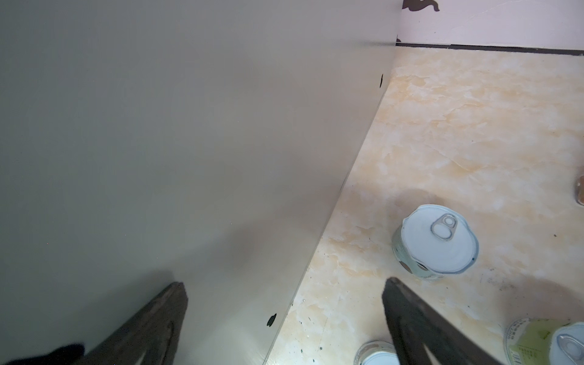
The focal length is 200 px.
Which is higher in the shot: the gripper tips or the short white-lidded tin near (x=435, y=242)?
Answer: the short white-lidded tin near (x=435, y=242)
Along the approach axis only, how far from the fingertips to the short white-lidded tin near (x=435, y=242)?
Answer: 11.2 centimeters
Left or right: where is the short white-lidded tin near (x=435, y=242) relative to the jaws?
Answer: right
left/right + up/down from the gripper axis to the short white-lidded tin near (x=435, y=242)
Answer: 17.6 centimeters to the right, 8.5 centimeters down
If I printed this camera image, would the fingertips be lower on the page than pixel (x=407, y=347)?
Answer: no
